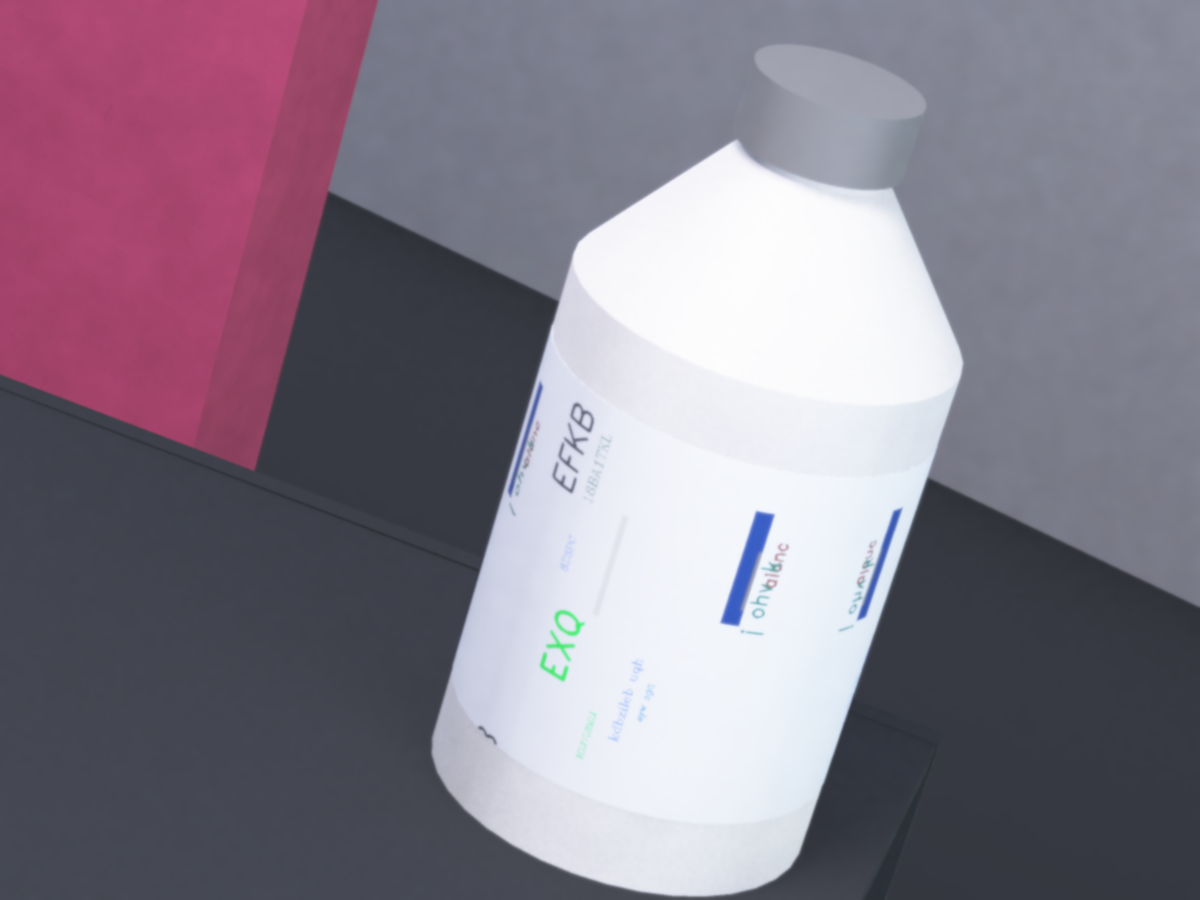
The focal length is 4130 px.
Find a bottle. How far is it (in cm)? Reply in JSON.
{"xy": [708, 500], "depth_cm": 68.4}
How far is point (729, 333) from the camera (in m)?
0.678
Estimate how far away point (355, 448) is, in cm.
387.8
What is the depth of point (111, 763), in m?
0.706
